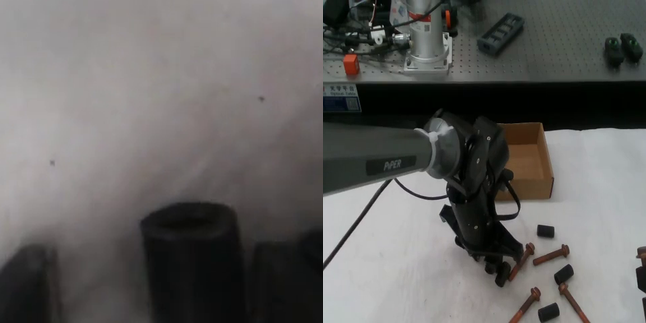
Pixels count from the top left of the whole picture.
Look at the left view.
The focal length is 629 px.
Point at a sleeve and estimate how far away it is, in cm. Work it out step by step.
Position in the image: (194, 304)
Edge pixels: (151, 314), (245, 302)
Apparent size = sqrt((245 - 151)^2 + (314 - 302)^2) = 95 px
Physical size ≈ 1.7 cm
Distance from the camera = focal length * physical size / apparent size = 629 * 1.7 / 95 = 11.3 cm
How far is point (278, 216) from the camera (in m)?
0.13
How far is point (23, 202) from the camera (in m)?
0.12
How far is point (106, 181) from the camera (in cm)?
12.7
